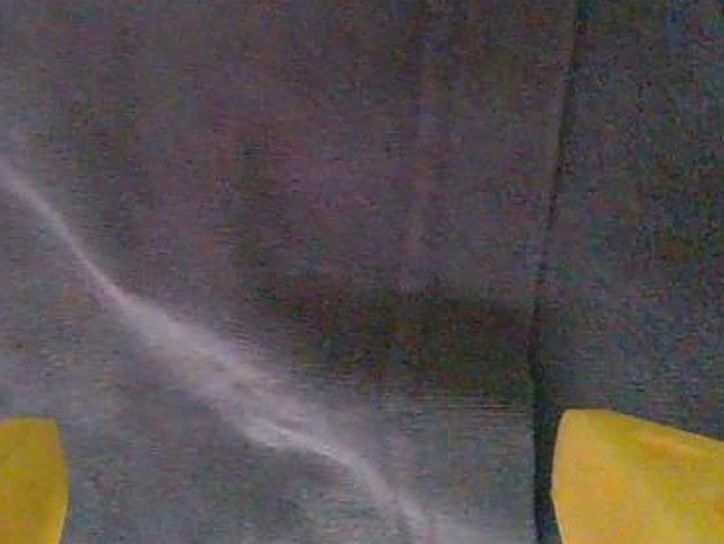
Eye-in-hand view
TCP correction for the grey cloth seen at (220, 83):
1.5 centimetres to the left / 2.3 centimetres up
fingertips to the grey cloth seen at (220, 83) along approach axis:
6.6 centimetres
